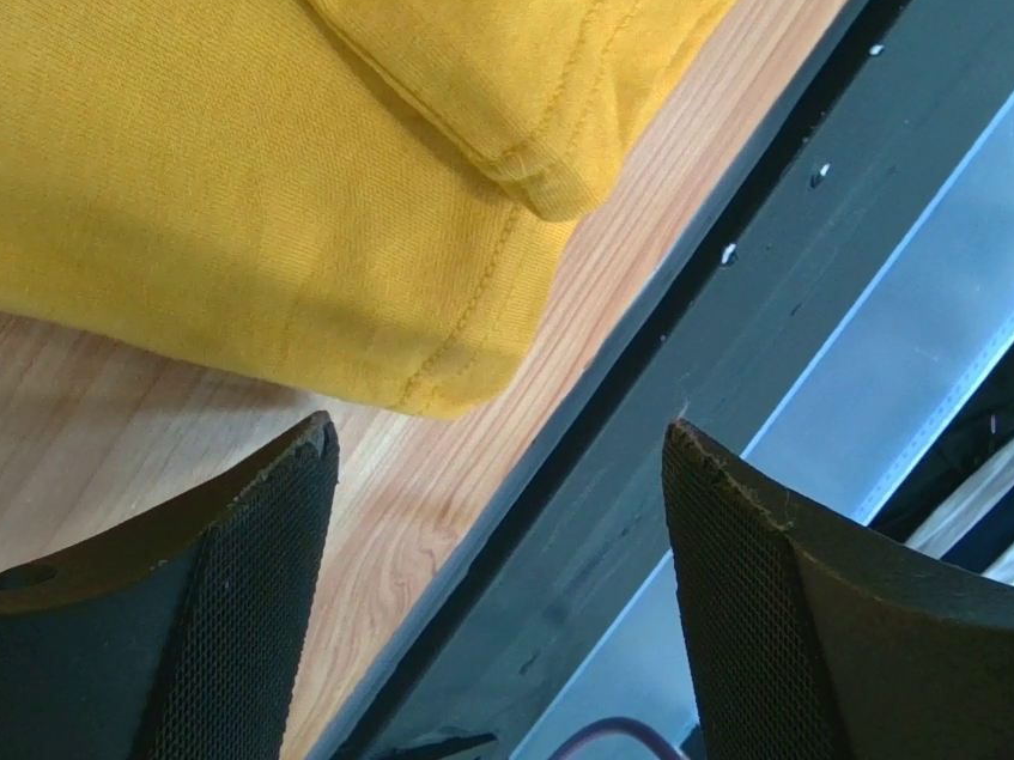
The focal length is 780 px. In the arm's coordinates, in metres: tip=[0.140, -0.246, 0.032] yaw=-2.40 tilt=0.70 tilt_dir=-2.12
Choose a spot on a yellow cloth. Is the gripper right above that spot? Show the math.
Yellow cloth: pixel (66, 129)
Going straight down, the gripper lands at: (455, 396)
Error right in the picture ≈ -0.050 m
Error up in the picture ≈ 0.069 m
Picture right, in the arm's axes = (cos(yaw), sin(yaw)) = (cos(-2.40), sin(-2.40)) = (-0.737, -0.675)
Picture up, in the arm's axes = (-sin(yaw), cos(yaw)) = (0.675, -0.737)
Move = error right × picture right + error up × picture up = -0.050 × (-0.737, -0.675) + 0.069 × (0.675, -0.737) = (0.083, -0.017) m
Goal = tip + move = (0.140, -0.246) + (0.083, -0.017) = (0.223, -0.263) m
Length of the move = √(0.083² + (-0.017)²) = 0.085 m
Lined up (within 0.02 m)? 0.085 ≥ 0.02, so no
